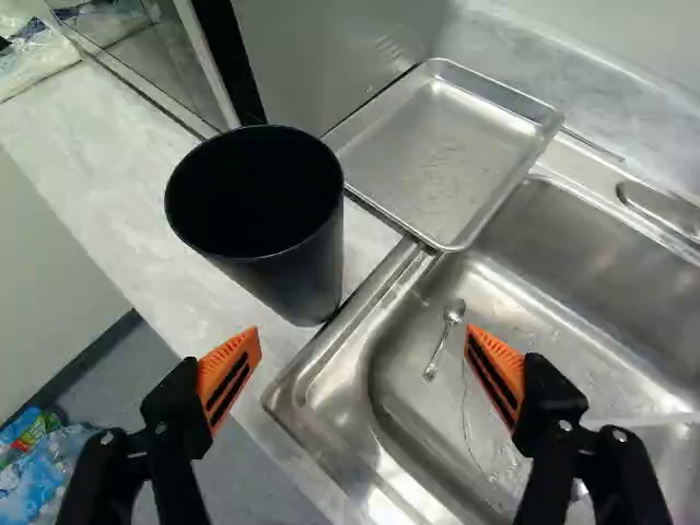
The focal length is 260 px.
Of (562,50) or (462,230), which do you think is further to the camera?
(562,50)

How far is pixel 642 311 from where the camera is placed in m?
0.393

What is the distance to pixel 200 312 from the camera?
0.276 meters

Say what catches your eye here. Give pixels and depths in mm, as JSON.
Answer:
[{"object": "sink", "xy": [329, 362], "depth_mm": 260}, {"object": "black cup", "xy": [290, 264], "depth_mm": 127}, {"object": "spoon", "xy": [440, 345], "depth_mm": 470}, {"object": "counter", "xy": [132, 197], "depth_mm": 328}, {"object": "tray", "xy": [438, 153], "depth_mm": 369}]

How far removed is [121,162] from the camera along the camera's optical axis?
0.348 m

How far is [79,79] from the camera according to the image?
1.327 ft

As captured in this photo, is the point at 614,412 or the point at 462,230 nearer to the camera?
the point at 462,230

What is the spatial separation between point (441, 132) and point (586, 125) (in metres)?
0.224

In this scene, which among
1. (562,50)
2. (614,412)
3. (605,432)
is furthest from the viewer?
(614,412)

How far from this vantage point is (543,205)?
38.9cm

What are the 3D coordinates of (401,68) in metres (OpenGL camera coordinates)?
(0.062, 0.312, -0.386)

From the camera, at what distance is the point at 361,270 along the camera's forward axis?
0.294m

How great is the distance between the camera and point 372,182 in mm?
344

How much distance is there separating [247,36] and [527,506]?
31.8 cm

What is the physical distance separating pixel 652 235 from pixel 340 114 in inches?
17.22

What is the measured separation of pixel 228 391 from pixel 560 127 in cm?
50.6

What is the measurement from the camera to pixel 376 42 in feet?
1.027

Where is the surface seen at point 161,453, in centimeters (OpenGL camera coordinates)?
(-7.4, -6.5, -9.4)
